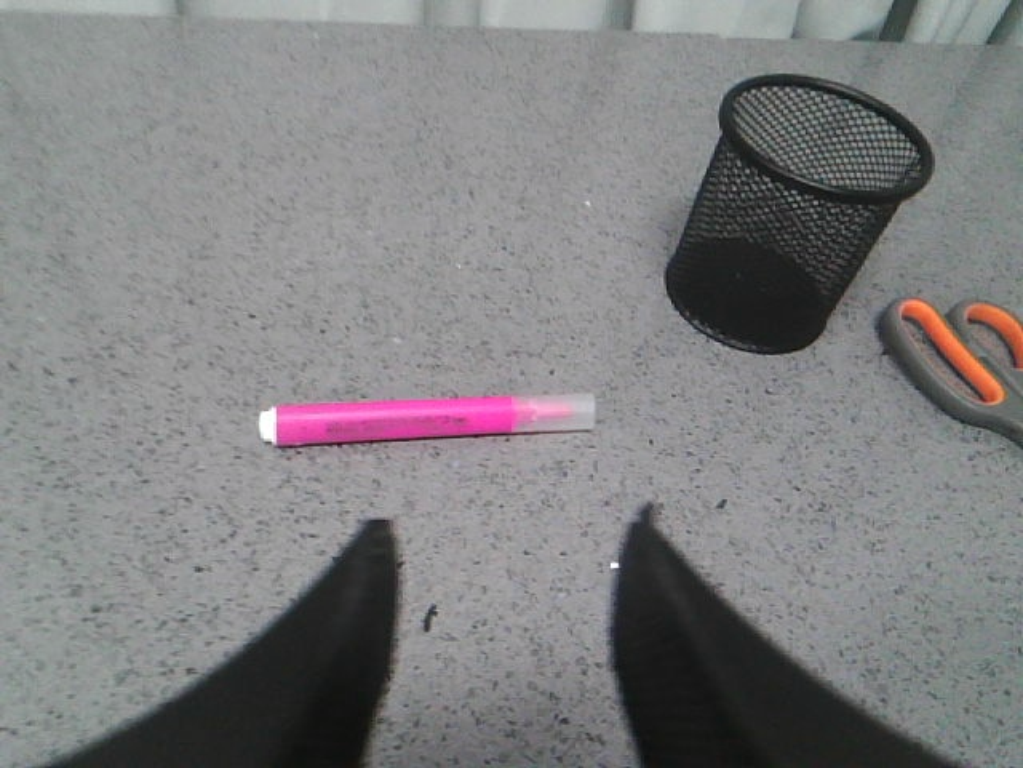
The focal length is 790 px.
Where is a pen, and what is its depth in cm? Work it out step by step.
Pixel: (381, 420)
Endpoints: (259, 427), (593, 409)
Span in the image = √((593 - 259)² + (427 - 409)²) = 334 px
Actual span ≈ 13.2 cm
Depth = focal length × actual span / span in the image = 790 × 13.2 / 334 = 31.2 cm
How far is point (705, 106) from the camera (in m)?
0.524
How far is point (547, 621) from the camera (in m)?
0.274
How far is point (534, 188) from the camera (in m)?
0.439
